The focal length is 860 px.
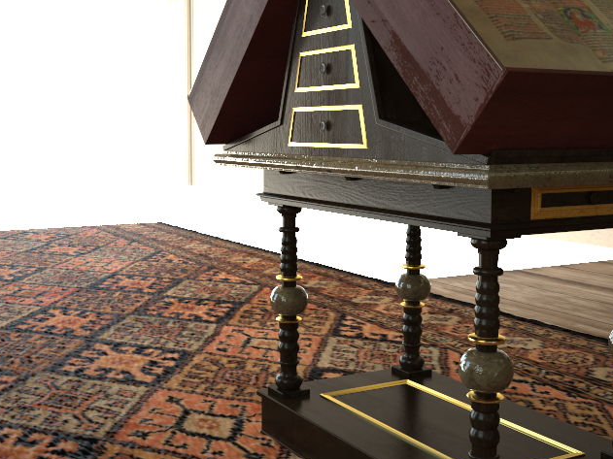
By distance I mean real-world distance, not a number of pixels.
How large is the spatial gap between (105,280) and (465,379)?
16.6 feet

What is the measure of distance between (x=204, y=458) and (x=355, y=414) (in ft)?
1.98

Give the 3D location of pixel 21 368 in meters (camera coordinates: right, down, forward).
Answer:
(-1.50, 0.73, 4.51)

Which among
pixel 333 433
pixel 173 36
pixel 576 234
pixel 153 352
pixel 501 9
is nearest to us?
pixel 501 9

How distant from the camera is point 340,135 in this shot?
9.13 feet

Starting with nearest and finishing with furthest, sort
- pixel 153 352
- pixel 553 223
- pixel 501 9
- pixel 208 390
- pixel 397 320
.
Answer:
pixel 501 9 < pixel 553 223 < pixel 208 390 < pixel 153 352 < pixel 397 320

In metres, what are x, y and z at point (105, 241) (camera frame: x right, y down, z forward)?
(-2.26, 0.13, 9.60)

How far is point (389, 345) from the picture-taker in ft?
16.7

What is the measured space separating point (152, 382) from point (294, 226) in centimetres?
133

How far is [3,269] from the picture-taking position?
765 centimetres

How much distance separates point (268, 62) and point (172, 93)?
1704cm

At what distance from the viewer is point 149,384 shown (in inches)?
168

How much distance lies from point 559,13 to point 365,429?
162 centimetres

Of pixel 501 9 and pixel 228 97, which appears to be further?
pixel 228 97

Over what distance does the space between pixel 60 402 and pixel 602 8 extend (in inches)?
113

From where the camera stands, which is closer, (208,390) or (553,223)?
(553,223)

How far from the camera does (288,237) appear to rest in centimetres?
348

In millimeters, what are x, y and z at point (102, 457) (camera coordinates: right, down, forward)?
(-786, 879, 3312)

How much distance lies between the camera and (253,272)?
7.61 meters

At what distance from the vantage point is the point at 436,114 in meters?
2.22

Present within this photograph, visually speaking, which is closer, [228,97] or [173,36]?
[228,97]

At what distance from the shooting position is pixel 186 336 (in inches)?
207

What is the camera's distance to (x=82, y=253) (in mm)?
8617
